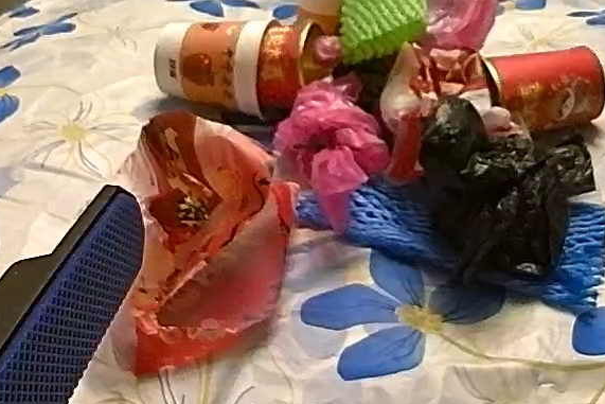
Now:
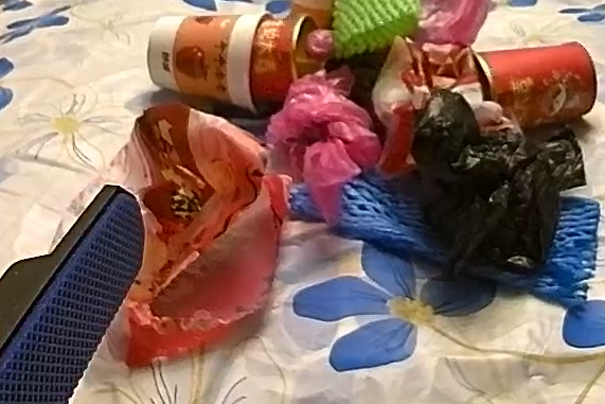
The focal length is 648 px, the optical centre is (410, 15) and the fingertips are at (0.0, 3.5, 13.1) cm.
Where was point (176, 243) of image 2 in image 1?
[183, 251]
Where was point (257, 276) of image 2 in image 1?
[265, 284]
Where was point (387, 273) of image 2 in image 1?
[395, 280]
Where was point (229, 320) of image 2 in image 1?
[236, 329]
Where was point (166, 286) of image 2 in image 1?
[173, 295]
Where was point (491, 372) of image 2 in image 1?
[500, 380]
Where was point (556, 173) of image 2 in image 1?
[565, 179]
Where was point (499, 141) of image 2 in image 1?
[507, 147]
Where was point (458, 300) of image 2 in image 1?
[466, 308]
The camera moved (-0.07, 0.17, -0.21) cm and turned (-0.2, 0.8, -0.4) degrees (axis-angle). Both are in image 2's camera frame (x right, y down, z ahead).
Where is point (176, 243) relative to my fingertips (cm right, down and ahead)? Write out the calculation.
Match in image 1: (183, 251)
Lens distortion: too large to triangulate
Depth by eye ≈ 27.2 cm
Right of the camera ≈ -10.8 cm
Down from the camera ≈ 10.5 cm
From the fingertips = (right, down, depth) - fingertips = (-10.8, 10.5, 27.2) - (0.0, 3.5, 13.1) = (-10.8, 7.0, 14.1) cm
Between the fingers? no
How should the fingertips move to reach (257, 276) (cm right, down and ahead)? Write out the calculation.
Match in image 1: (265, 284)
Lens distortion: too large to triangulate
Depth by eye ≈ 28.0 cm
Right of the camera ≈ -7.1 cm
Down from the camera ≈ 12.2 cm
From the fingertips = (right, down, depth) - fingertips = (-7.1, 12.2, 28.0) - (0.0, 3.5, 13.1) = (-7.1, 8.7, 14.9) cm
Between the fingers? no
